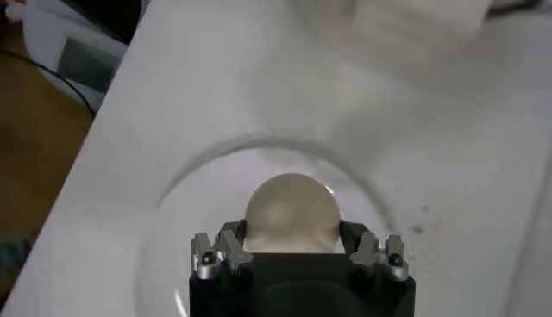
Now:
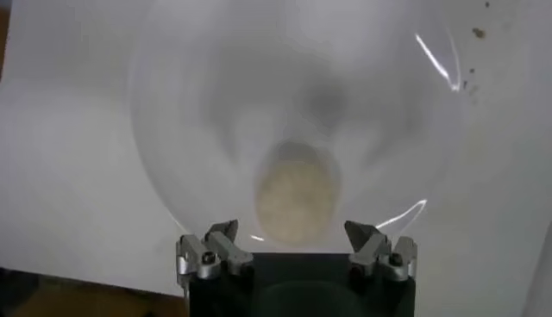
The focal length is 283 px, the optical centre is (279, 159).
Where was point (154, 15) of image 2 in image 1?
[169, 194]
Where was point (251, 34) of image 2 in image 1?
[237, 211]
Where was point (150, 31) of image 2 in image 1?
[163, 204]
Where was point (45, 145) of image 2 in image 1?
[63, 268]
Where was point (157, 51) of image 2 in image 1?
[165, 217]
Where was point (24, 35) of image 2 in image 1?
[75, 187]
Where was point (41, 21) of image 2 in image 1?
[90, 179]
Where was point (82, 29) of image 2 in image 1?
[116, 188]
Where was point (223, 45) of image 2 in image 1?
[215, 217]
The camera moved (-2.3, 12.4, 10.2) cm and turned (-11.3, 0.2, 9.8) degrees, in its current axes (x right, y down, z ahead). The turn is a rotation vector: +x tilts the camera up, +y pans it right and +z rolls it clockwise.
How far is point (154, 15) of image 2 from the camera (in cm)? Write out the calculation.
In image 1: (169, 194)
Lens distortion: small
With the camera's turn undone = (169, 194) rotated by (11.3, -0.2, -9.8) degrees = (172, 156)
Shift in y = 156 - 15 = 141 px
Pixels from centre = 156 - 159 = -3 px
Depth = (focal length * move down - pixels from centre * move ahead) / shift = (283 * 12.4 - (-3) * 10.2) / 141 = (3509.2 - (-30.6)) / 141 = 3539.8 / 141 = 25.1 cm
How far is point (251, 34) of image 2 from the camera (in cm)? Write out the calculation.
In image 1: (237, 211)
Lens distortion: small
With the camera's turn undone = (237, 211) rotated by (11.3, -0.2, -9.8) degrees = (241, 161)
Shift in y = 161 - 34 = 127 px
Pixels from centre = 161 - 159 = 2 px
Depth = (focal length * move down - pixels from centre * move ahead) / shift = (283 * 12.4 - 2 * 10.2) / 127 = (3509.2 - 20.4) / 127 = 3488.8 / 127 = 27.5 cm
